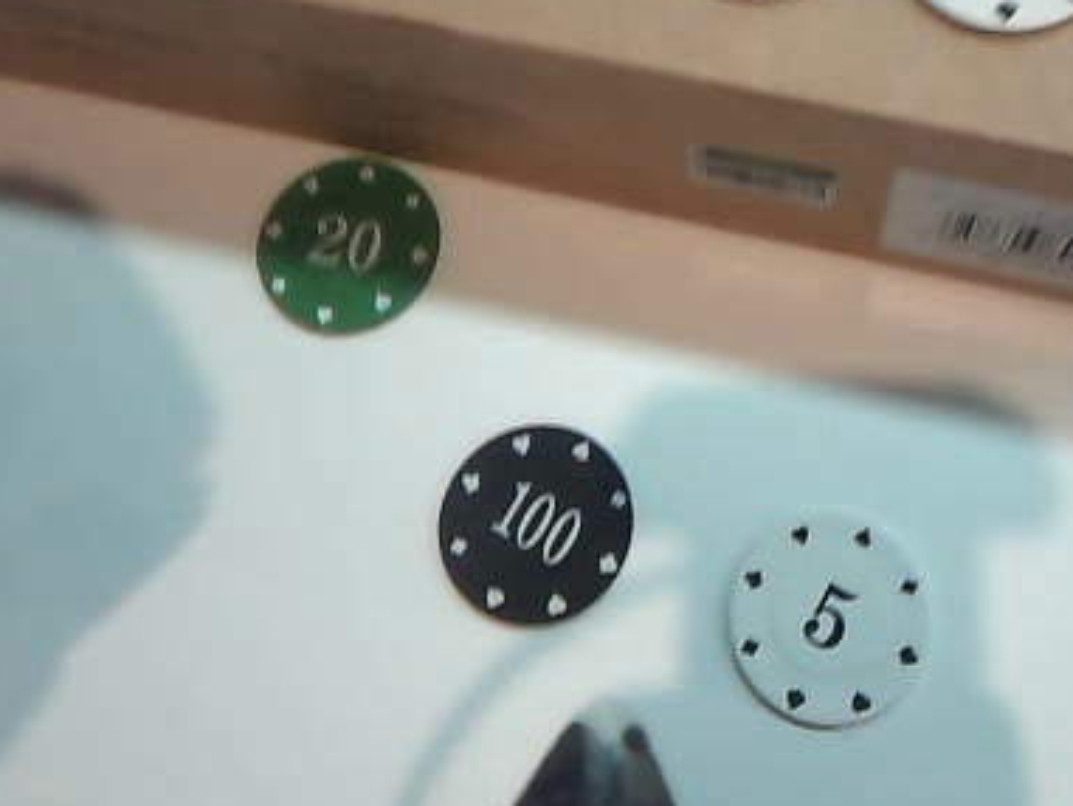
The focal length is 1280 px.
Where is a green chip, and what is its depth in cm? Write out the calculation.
Location: (347, 243)
Endpoints: (281, 312), (415, 179)
Span in the image = √((415 - 281)² + (312 - 179)²) = 189 px
Actual span ≈ 3.9 cm
Distance from the camera = focal length · actual span / span in the image = 1280 · 3.9 / 189 = 26.4 cm
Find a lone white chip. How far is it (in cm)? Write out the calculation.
Location: (832, 618)
Endpoints: (827, 514), (827, 728)
Span in the image = 728 - 514 = 214 px
Actual span ≈ 3.9 cm
Distance from the camera = focal length · actual span / span in the image = 1280 · 3.9 / 214 = 23.3 cm
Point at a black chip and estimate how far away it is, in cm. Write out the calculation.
Location: (536, 519)
Endpoints: (464, 597), (608, 453)
Span in the image = √((608 - 464)² + (597 - 453)²) = 204 px
Actual span ≈ 3.9 cm
Distance from the camera = focal length · actual span / span in the image = 1280 · 3.9 / 204 = 24.5 cm
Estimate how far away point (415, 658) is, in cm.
24.8
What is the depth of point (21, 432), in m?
0.27
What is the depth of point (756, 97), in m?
0.21
